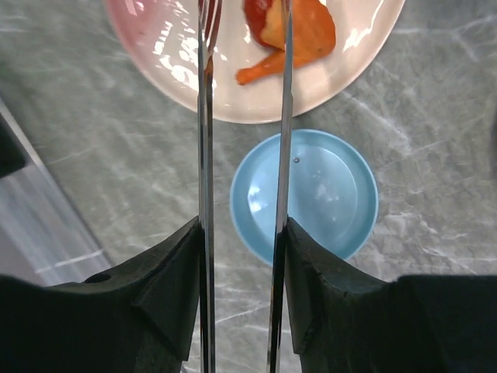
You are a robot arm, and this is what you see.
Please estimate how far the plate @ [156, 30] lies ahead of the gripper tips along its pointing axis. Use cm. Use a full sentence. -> The axial distance from the jaws to the plate @ [156, 30] is 15.1cm.
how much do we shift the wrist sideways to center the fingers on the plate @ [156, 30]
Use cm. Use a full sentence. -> The left-right offset of the plate @ [156, 30] with respect to the end effector is 6.9cm to the left.
